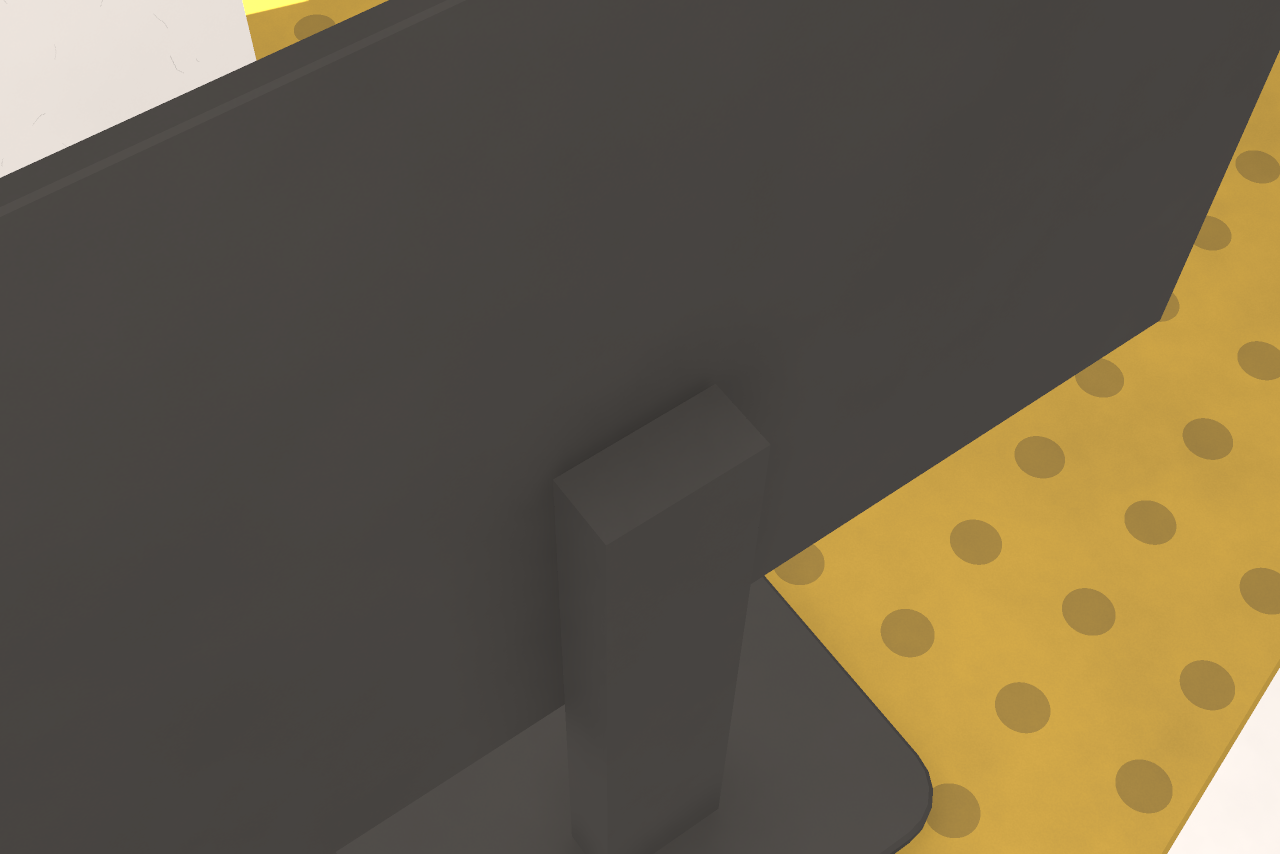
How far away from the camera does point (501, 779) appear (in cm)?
69.3

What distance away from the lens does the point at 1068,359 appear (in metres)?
0.643

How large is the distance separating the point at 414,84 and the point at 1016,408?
0.383m

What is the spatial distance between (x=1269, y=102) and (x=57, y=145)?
64.5 cm

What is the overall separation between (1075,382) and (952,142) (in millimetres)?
385

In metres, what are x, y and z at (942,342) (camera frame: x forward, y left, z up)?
(0.556, -0.099, 0.028)

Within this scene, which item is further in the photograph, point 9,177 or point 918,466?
point 918,466

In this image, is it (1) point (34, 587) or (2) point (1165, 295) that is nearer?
(1) point (34, 587)

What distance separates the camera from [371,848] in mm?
676

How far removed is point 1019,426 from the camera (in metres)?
0.806

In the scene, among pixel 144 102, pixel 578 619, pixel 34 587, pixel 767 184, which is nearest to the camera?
pixel 34 587

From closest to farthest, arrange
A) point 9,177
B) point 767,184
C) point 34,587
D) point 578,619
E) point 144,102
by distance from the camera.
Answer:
point 9,177 < point 34,587 < point 767,184 < point 578,619 < point 144,102

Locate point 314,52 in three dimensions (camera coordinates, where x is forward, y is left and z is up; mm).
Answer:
(299, 57, 66)

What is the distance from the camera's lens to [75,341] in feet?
1.014

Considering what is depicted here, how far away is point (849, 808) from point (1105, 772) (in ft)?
0.369

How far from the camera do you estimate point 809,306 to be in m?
0.479

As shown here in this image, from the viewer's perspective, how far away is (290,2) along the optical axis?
96.1cm

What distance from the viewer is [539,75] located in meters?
0.336

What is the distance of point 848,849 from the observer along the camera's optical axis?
2.227ft

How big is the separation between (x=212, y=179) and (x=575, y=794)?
1.257ft

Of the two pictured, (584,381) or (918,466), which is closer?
(584,381)

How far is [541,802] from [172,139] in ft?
1.473

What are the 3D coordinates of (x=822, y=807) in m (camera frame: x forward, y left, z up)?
(0.688, -0.074, -0.155)
